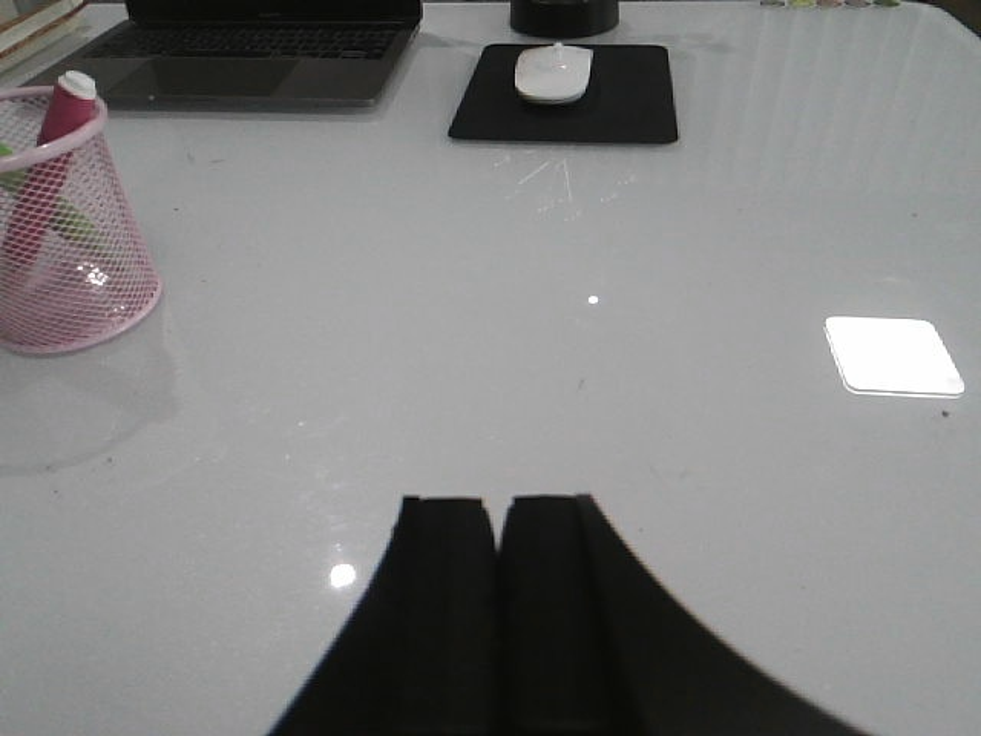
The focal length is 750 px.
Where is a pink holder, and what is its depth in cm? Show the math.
Location: (68, 261)
Edge pixels: (81, 72), (81, 348)
Apparent size = 348 - 72 = 276 px
Real size ~ 12.7 cm
Depth = focal length * real size / apparent size = 750 * 12.7 / 276 = 34.5 cm
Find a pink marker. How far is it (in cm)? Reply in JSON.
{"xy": [68, 112], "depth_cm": 32.5}
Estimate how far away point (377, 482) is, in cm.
29.9
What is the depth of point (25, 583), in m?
0.269
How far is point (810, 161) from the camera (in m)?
0.502
